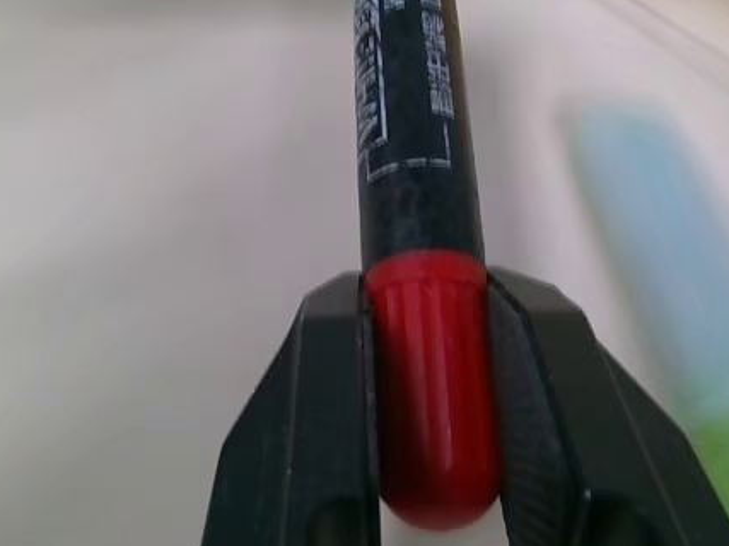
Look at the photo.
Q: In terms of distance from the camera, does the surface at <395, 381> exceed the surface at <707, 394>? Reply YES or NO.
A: NO
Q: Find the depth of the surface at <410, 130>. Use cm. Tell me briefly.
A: It's 10 cm away.
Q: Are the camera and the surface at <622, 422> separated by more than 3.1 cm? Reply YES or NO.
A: YES
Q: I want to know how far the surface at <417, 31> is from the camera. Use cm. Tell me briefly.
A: The camera is 11 cm from the surface at <417, 31>.
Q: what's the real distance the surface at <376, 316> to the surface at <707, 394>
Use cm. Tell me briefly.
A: They're about 8 cm apart.
